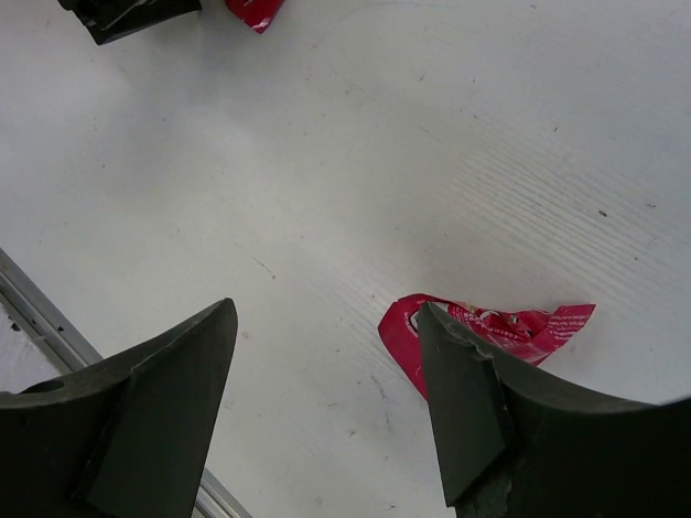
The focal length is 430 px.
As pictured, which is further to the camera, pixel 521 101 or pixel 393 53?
pixel 393 53

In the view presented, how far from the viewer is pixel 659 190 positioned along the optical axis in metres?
0.21

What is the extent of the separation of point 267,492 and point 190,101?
290mm

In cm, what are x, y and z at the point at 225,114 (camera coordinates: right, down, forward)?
(-8.6, -10.4, 31.0)

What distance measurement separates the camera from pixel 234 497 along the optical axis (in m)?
0.31

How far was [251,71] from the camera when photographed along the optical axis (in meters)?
0.30

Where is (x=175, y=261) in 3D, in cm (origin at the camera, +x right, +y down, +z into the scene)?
(-13.0, 0.2, 32.9)

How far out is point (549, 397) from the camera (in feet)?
0.23

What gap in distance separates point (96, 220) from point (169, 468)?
0.33 metres

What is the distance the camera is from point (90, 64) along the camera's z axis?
359mm

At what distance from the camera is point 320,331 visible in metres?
0.28

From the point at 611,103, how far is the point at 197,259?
0.28 m

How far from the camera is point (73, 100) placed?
0.37 meters

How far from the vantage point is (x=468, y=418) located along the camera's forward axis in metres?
0.09

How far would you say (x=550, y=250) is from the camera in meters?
0.23

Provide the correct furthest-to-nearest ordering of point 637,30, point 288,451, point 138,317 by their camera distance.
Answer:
point 138,317, point 288,451, point 637,30

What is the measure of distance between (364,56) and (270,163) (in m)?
0.09

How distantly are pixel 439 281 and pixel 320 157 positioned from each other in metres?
0.11

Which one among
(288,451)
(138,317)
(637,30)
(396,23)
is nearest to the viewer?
(637,30)

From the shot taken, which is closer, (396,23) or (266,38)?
(396,23)

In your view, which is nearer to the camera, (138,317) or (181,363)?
(181,363)

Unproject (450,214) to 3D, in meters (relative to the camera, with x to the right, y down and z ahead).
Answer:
(0.061, -0.026, 0.253)
